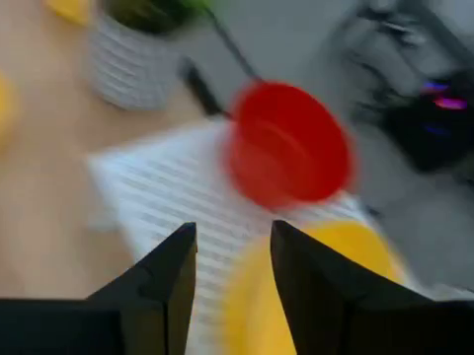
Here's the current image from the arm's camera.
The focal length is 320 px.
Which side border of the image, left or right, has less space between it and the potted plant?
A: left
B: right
A
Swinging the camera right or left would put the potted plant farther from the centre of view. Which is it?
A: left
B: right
B
